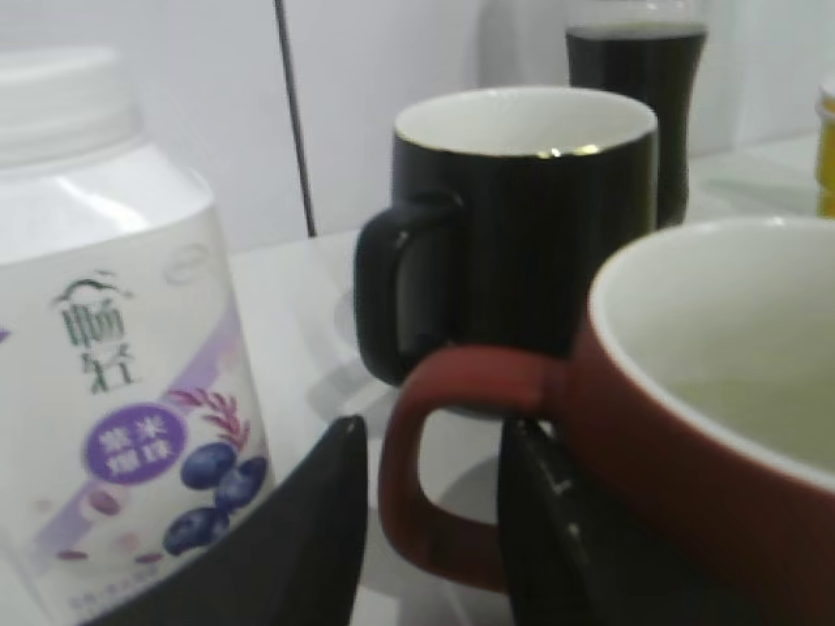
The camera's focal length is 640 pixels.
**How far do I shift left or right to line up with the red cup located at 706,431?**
right by 0.034 meters

